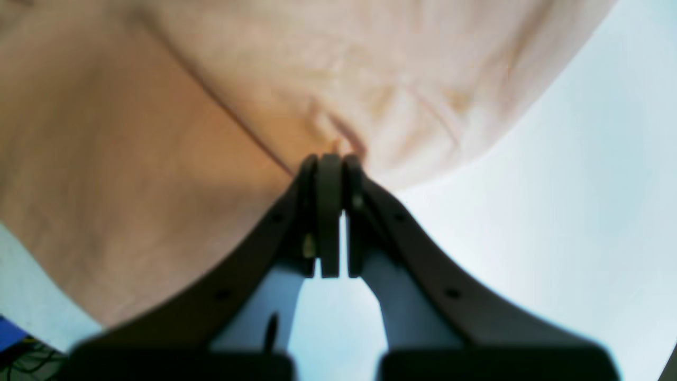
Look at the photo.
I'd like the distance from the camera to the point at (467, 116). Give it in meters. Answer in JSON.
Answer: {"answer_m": 0.146}
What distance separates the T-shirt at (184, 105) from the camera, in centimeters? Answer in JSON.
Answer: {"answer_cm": 12.8}
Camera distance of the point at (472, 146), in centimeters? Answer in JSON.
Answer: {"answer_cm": 14.9}
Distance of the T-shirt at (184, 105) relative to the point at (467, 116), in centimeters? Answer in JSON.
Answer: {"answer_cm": 13.4}
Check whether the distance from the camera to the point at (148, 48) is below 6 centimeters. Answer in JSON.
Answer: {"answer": false}
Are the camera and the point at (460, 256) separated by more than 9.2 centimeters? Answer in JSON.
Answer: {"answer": true}
